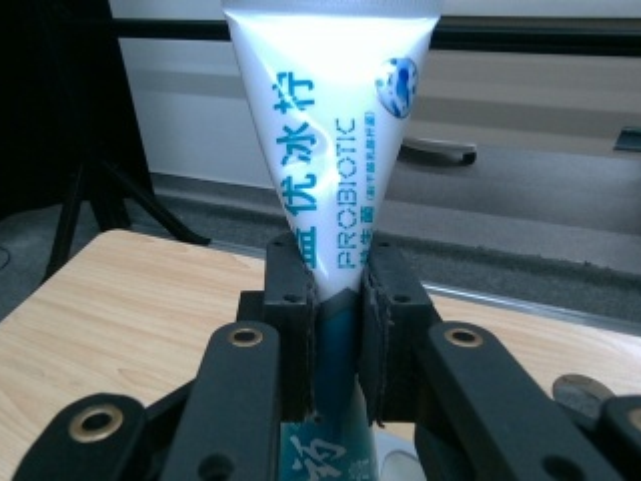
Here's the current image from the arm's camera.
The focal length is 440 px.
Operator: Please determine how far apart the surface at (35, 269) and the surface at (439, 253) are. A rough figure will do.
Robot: approx. 1.3 m
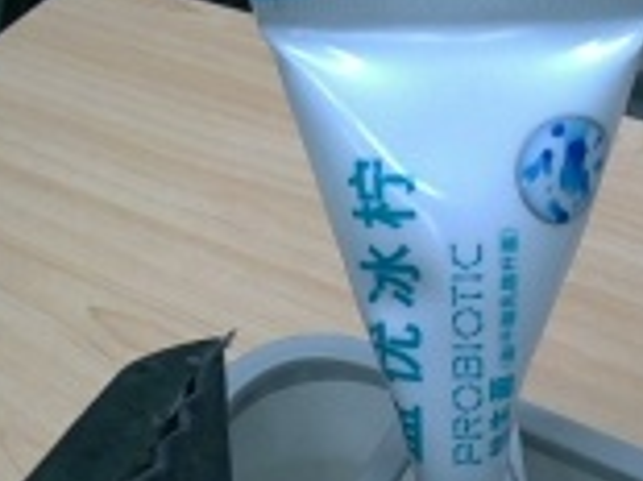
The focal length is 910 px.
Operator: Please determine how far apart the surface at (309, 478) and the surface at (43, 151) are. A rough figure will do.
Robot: approx. 0.3 m
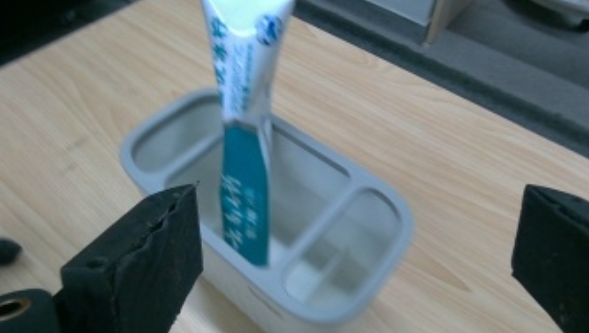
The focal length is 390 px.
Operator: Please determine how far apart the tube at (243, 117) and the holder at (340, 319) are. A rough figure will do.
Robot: approx. 0.1 m
